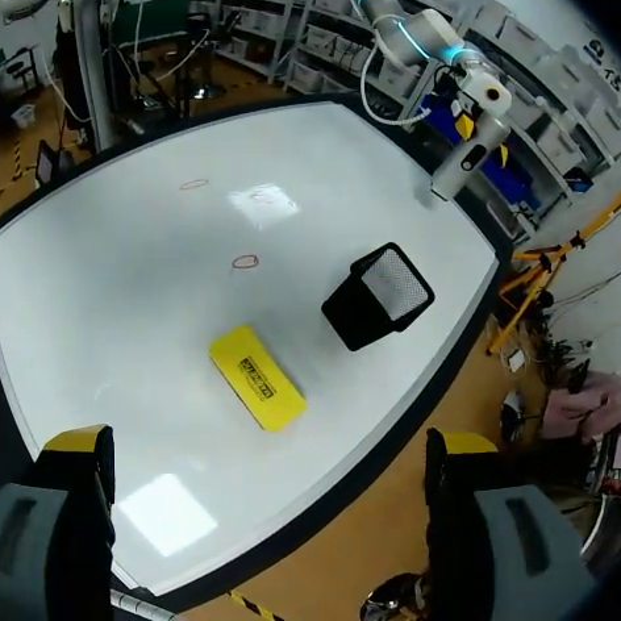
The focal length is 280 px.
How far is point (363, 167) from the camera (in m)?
0.470
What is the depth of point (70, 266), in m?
0.298
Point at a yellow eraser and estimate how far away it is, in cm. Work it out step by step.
Position in the image: (241, 357)
Endpoints: (226, 336), (289, 422)
Apparent size = sqrt((289 - 226)^2 + (422 - 336)^2) = 107 px
Actual size: about 10.7 cm
Depth = focal length * actual size / apparent size = 280 * 10.7 / 107 = 28.0 cm
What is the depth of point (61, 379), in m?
0.247
